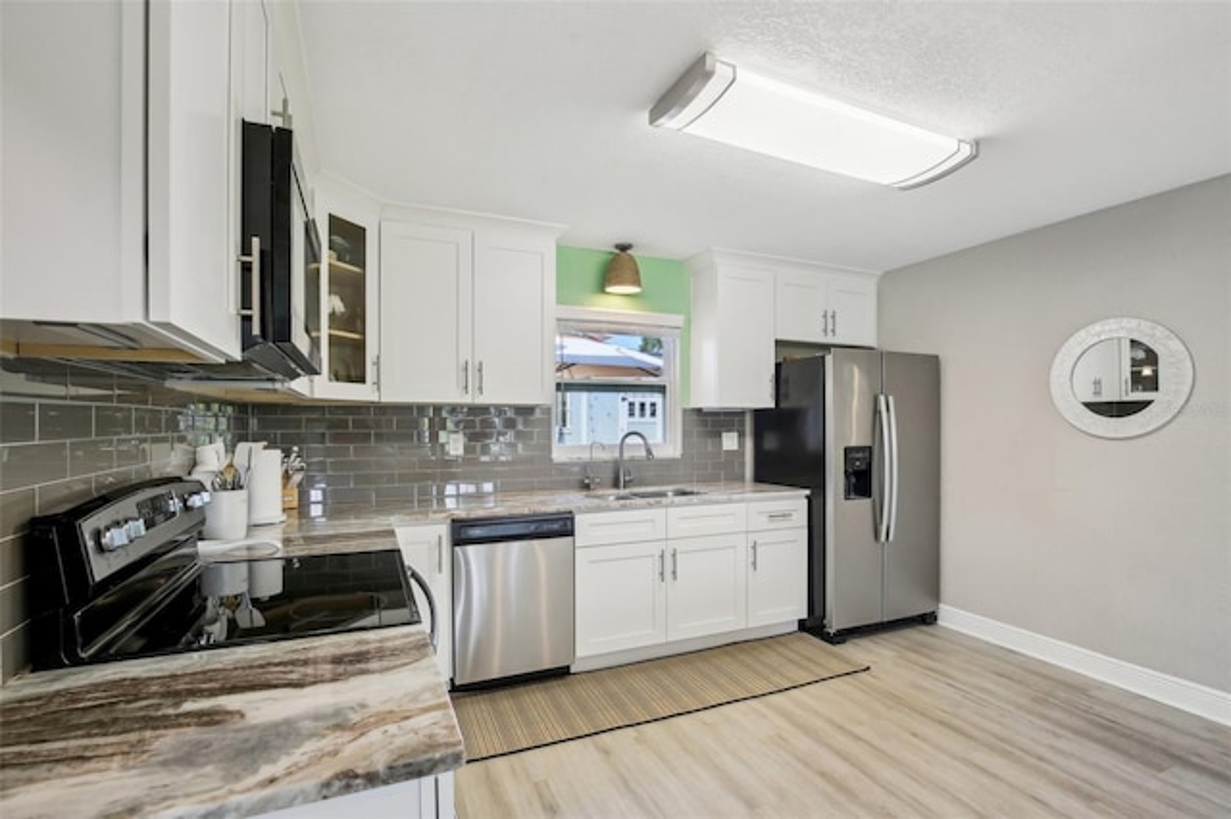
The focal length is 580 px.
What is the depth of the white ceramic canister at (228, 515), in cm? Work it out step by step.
Edge pixels: (226, 489), (226, 541)
Actual size ≈ 16.6 cm
Size in the image = 541 − 489 = 52 px
Depth = focal length × actual size ÷ size in the image = 580 × 16.6 ÷ 52 = 185.2 cm
